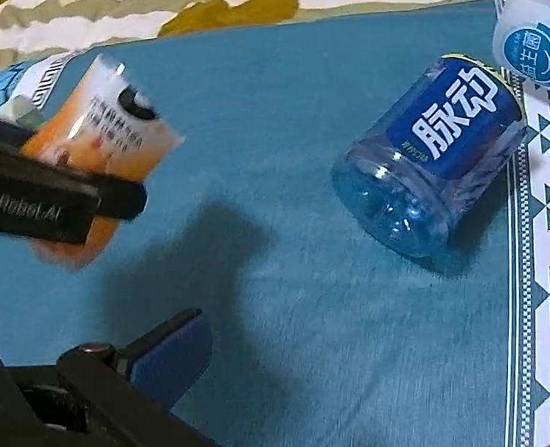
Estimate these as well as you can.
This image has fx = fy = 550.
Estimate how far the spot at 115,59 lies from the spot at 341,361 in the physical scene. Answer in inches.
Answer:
13.7
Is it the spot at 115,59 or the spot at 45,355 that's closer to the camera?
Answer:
spot at 45,355
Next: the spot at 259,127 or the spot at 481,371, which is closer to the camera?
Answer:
spot at 481,371
